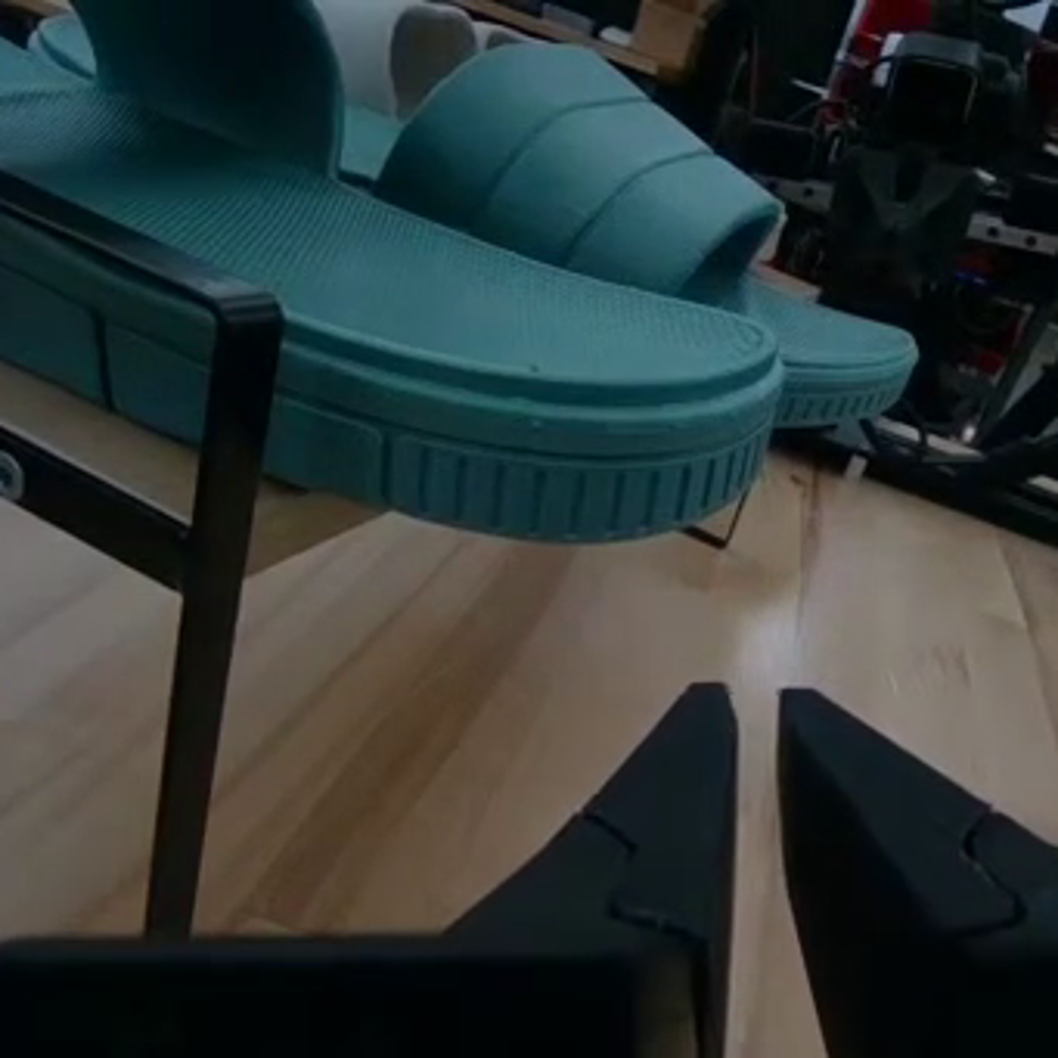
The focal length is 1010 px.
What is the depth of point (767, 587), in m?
0.537
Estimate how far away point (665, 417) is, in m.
0.201
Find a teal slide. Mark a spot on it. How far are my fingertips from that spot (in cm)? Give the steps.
Where the fingertips would meet: pixel (757, 742), depth: about 11.0 cm
Teal slide: pixel (538, 156), depth: about 25.0 cm
Forward = object depth - fingertip depth = 25.0 - 11.0 = 14.0 cm
Right of the fingertips: about -4.2 cm
Down from the fingertips: about -12.1 cm
Distance = sqrt(forward^2 + right^2 + down^2) = sqrt(14.0^2 + (-4.2)^2 + (-12.1)^2) = 19.0 cm
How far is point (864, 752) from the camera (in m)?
0.087
